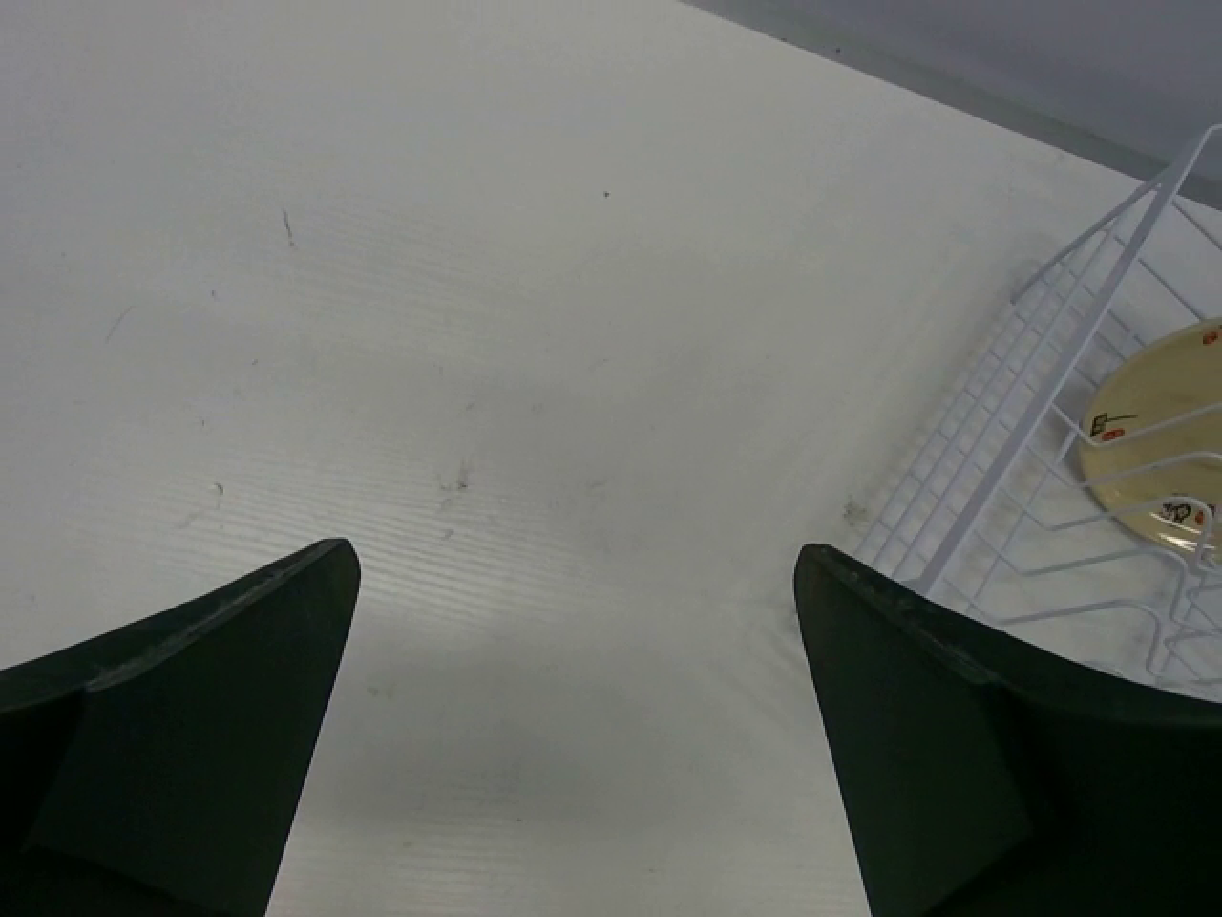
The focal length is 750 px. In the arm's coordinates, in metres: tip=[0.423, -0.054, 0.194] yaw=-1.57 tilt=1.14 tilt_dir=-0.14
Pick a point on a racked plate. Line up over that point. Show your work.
Racked plate: pixel (1161, 442)
Spot straight below the gripper: (466, 605)
Error right in the picture ≈ 0.332 m
Error up in the picture ≈ 0.084 m
Picture right, in the arm's axes = (cos(yaw), sin(yaw)) = (cos(-1.57), sin(-1.57)) = (0.001, -1.000)
Picture up, in the arm's axes = (-sin(yaw), cos(yaw)) = (1.000, 0.001)
Move = error right × picture right + error up × picture up = 0.332 × (0.001, -1.000) + 0.084 × (1.000, 0.001) = (0.084, -0.332) m
New position = tip + move = (0.423, -0.054) + (0.084, -0.332) = (0.507, -0.386) m
Distance to move = √(0.084² + (-0.332)²) = 0.342 m
Already lined up (within 0.02 m)? 0.342 ≥ 0.02, so no
